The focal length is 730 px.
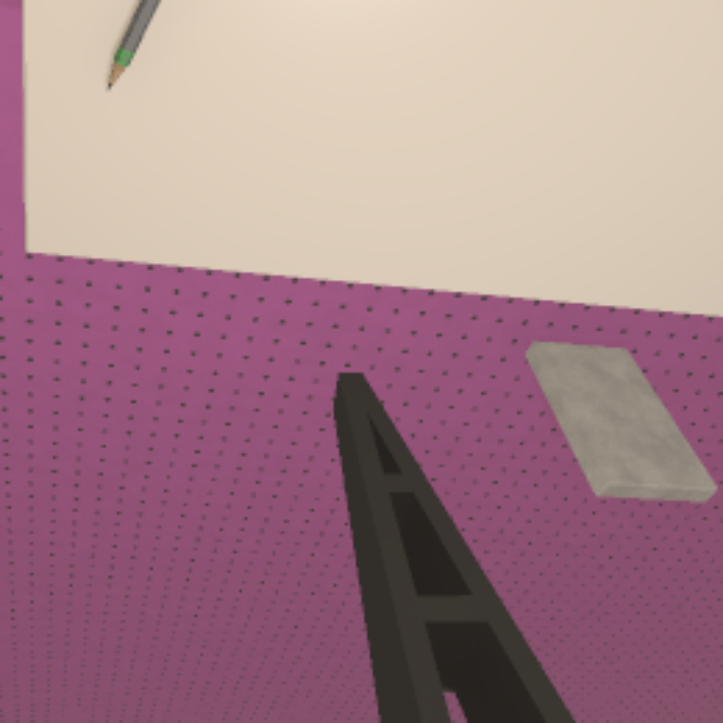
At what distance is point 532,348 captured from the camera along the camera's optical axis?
1.663 m

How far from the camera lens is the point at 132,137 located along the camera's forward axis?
0.395 meters

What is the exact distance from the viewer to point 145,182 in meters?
0.419

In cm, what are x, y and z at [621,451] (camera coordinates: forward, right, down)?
(150.0, 46.2, 15.5)

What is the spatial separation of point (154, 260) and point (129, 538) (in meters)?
1.694

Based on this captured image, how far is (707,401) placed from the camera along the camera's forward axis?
193.8 cm

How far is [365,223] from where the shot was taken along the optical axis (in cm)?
47.8

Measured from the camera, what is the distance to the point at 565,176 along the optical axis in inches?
18.95

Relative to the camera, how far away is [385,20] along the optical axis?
0.378 metres

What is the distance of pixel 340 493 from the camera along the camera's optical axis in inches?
78.18

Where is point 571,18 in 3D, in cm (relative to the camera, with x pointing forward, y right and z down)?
(40.1, 11.2, -18.7)

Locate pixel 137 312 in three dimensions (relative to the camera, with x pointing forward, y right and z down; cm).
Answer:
(139.5, -44.5, -9.4)

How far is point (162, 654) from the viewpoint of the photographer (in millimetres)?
2542
